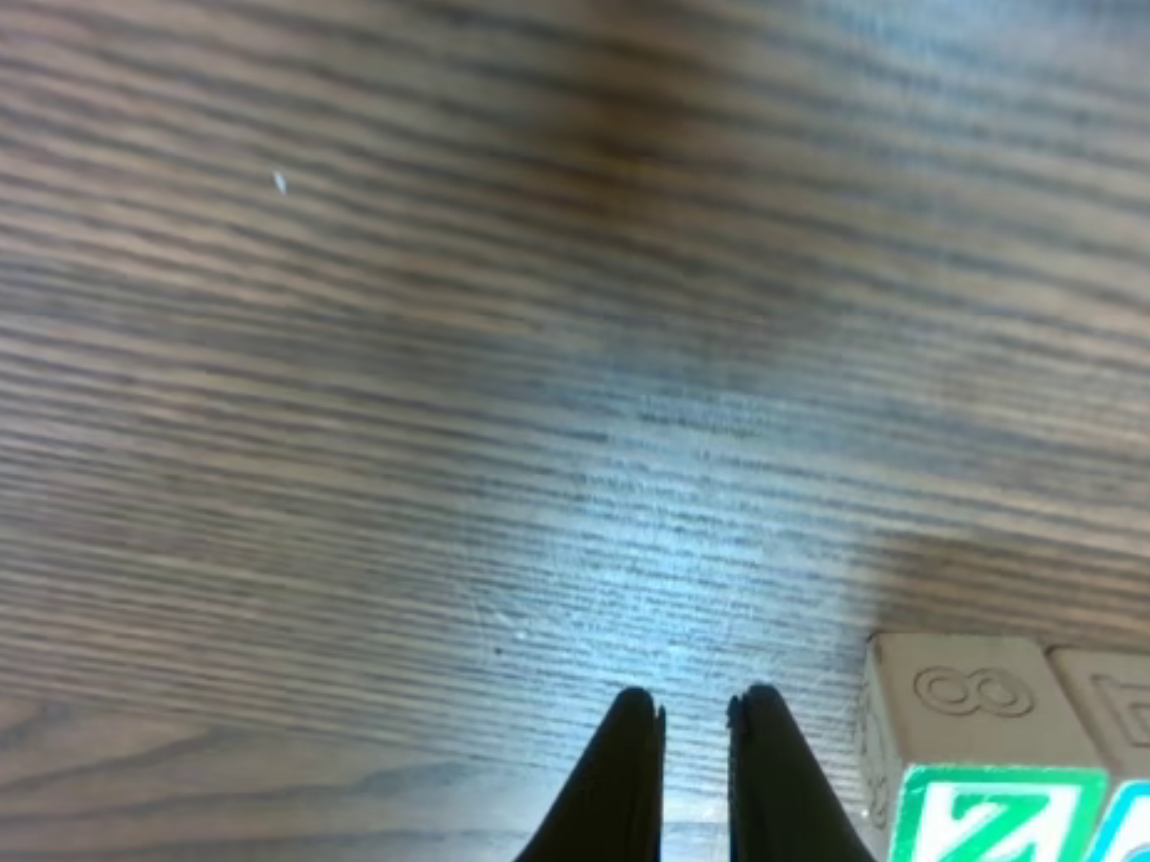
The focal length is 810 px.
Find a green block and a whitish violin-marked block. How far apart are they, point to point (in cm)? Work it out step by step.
Green block: pixel (994, 821), depth ≈ 12.2 cm
Whitish violin-marked block: pixel (977, 753), depth ≈ 11.9 cm
Gap across the image ≈ 1.2 cm
Depth gap = 12.2 − 11.9 = 0.3 cm
Distance = √(gap across the image² + depth gap²) = √(1.2² + 0.3²) = 1.2 cm
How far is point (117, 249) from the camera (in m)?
0.12
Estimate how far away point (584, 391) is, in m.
0.12
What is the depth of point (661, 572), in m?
0.14
